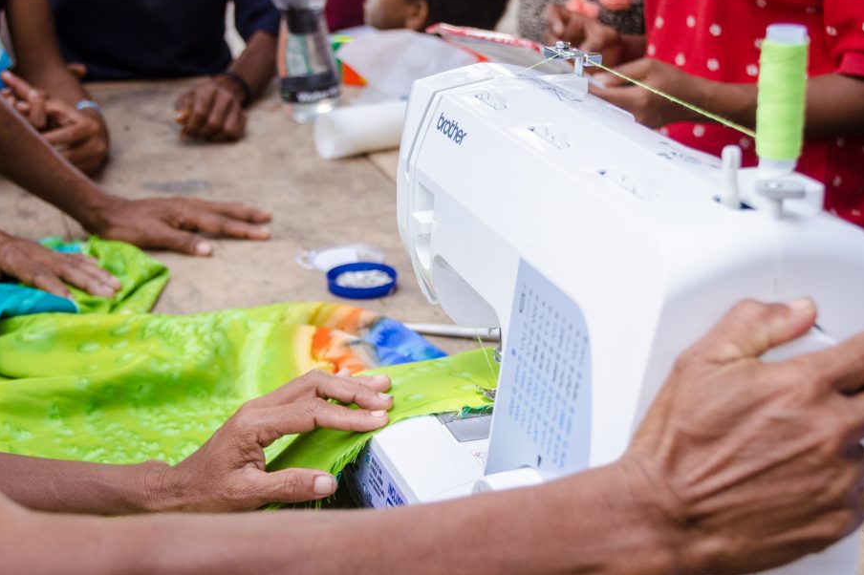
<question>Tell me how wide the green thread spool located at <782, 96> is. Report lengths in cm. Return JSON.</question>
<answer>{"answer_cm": 2.7}</answer>
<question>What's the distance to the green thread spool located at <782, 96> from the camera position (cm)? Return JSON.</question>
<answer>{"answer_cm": 92.2}</answer>
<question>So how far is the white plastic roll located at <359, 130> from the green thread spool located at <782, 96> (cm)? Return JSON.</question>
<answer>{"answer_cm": 110.6}</answer>
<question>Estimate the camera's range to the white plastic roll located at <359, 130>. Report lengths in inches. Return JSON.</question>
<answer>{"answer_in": 78.0}</answer>
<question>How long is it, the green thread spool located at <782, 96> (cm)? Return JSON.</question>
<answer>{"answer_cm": 8.3}</answer>
